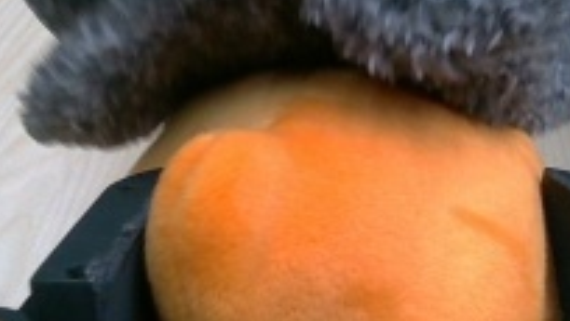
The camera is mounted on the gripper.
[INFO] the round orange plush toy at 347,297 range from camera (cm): 7.1
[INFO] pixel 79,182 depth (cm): 25.6
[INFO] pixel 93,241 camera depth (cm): 7.8
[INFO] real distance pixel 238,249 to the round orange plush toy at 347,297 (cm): 1.4
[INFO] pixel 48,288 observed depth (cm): 6.9
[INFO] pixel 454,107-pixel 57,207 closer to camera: pixel 454,107
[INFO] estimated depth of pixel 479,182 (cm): 8.2
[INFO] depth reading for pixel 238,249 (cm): 7.3
